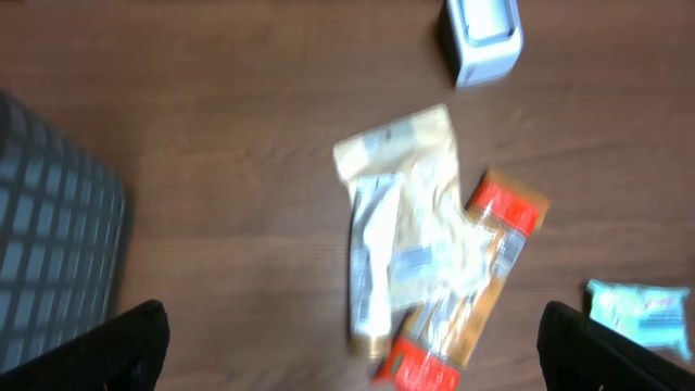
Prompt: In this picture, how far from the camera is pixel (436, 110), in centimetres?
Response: Around 43.9cm

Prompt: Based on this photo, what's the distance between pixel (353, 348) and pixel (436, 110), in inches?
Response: Around 11.9in

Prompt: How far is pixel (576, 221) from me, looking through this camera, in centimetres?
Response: Around 48.4cm

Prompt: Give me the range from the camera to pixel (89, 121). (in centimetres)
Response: Around 49.1cm

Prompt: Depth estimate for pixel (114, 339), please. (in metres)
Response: Around 0.073m

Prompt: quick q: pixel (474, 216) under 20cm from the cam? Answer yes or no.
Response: No

